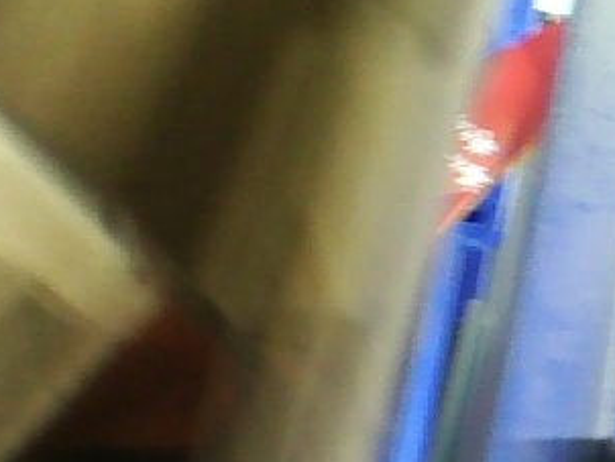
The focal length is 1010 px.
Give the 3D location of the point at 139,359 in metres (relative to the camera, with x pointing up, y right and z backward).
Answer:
(-0.020, -0.026, -0.156)

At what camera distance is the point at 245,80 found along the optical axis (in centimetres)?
29.8

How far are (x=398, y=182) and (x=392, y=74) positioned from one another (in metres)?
0.014

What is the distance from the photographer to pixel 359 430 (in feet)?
0.290

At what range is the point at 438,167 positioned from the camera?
0.099 m

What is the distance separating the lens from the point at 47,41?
31.2 cm

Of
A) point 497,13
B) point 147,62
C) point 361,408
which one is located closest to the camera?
point 361,408

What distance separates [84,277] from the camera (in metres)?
0.167

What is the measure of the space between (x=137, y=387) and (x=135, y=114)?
0.531 ft

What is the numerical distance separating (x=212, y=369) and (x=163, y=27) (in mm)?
190

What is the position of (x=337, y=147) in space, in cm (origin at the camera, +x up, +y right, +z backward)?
(0.9, 0.3, -10.4)

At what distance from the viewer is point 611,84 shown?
1.051 feet

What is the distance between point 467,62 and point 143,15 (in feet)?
0.729

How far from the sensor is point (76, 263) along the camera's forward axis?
160mm

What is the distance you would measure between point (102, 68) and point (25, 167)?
0.176 meters

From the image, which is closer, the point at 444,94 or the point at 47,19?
the point at 444,94

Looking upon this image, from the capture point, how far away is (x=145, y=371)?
0.498 feet

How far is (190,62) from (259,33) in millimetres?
23

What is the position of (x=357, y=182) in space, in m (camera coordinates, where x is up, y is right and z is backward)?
(0.005, 0.005, -0.096)

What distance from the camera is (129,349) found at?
0.531 feet

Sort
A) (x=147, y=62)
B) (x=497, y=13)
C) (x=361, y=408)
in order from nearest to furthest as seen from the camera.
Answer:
(x=361, y=408) < (x=497, y=13) < (x=147, y=62)

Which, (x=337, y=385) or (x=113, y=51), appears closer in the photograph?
(x=337, y=385)
